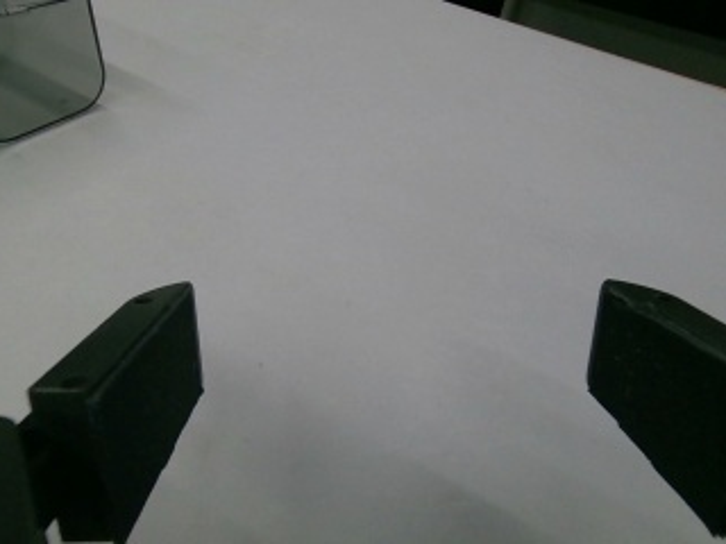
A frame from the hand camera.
Q1. depth of the spot at (463, 37)
No need to be exact.
A1. approximately 34 centimetres

Q2. Tell me the distance from the viewpoint to the spot at (629, 361). No need to be exact.
A2. approximately 8 centimetres

Q3. Is the spot at (640, 164) less than 13 centimetres away from where the picture was taken? Write 1 for yes and 0 for no.
A3. 0

Q4. what is distance of the spot at (611, 221) to the camera
No need to be exact.
A4. approximately 21 centimetres

Q5. Looking at this photo, is the spot at (638, 420) farther from the camera than the spot at (568, 429)? Write 1 for yes and 0 for no.
A5. 0

Q6. I need to know if the spot at (169, 202) is closer than 9 centimetres to the camera. Write 1 for yes and 0 for no.
A6. 0

